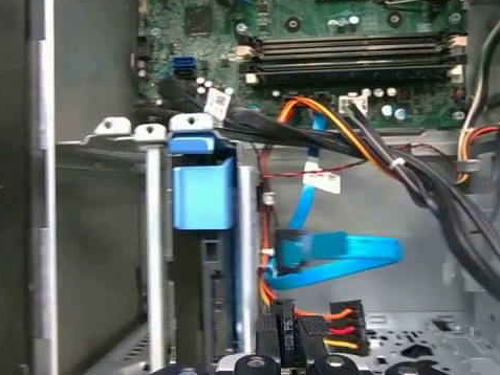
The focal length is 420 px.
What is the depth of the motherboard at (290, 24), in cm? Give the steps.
Real size ≈ 24.2 cm
Opposite edges: (138, 24), (463, 24)
Apparent size = 463 − 138 = 325 px
Depth = focal length × real size ÷ apparent size = 420 × 24.2 ÷ 325 = 31.3 cm
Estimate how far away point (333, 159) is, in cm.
27.7
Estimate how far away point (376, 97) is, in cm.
30.2
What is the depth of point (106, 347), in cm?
24.8
